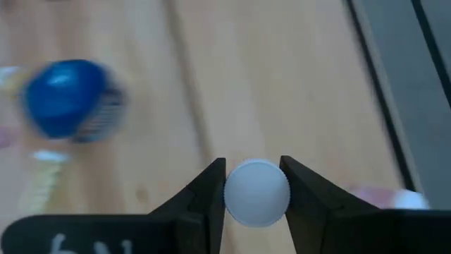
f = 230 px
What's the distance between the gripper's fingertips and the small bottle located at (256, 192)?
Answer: Roughly 0.9in.
